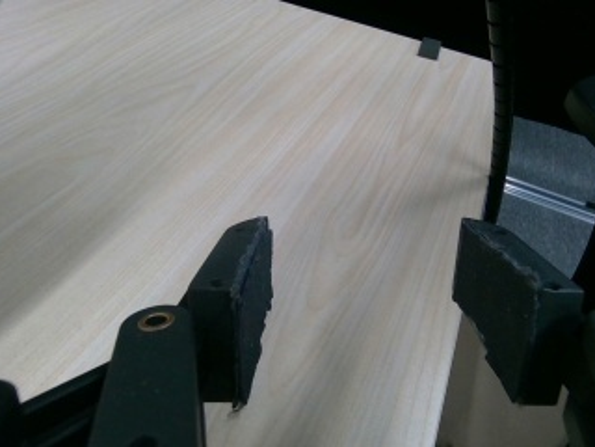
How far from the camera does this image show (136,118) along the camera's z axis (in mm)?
292

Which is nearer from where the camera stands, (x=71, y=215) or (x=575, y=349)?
(x=575, y=349)

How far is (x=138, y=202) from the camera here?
0.779ft

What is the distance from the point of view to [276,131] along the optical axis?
0.293 meters

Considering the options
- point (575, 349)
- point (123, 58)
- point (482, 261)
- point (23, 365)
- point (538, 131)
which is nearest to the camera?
point (575, 349)

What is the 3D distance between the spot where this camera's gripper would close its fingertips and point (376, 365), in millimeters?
88

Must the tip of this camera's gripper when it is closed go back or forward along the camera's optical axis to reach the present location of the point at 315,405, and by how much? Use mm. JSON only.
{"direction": "forward", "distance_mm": 54}

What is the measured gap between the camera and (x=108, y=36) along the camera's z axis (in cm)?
37.1

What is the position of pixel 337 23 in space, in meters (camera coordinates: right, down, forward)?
(0.044, -0.217, 0.436)

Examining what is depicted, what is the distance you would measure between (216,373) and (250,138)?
0.744ft

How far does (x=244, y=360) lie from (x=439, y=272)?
0.164 m

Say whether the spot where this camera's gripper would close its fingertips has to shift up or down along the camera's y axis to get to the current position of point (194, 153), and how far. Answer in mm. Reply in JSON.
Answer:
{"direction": "up", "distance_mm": 53}

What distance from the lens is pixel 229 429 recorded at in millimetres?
159

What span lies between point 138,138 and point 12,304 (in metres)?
0.128

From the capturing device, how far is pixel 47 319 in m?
0.186

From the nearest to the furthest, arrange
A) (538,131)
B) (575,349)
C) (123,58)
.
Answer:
(575,349)
(123,58)
(538,131)

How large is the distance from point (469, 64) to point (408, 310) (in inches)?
12.18

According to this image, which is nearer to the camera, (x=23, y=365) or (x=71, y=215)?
(x=23, y=365)

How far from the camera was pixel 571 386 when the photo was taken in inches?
2.61

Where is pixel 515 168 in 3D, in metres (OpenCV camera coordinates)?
(0.744, -0.187, 1.316)

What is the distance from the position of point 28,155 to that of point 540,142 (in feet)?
5.259

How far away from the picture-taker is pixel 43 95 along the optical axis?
11.90 inches

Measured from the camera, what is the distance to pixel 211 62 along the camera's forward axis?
13.94 inches

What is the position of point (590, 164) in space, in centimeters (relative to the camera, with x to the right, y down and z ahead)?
(105.1, -21.1, 136.2)

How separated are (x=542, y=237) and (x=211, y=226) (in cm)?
115.7

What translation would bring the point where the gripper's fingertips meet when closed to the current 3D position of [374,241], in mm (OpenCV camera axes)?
(26, 3, 116)

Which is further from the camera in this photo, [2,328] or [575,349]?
[2,328]
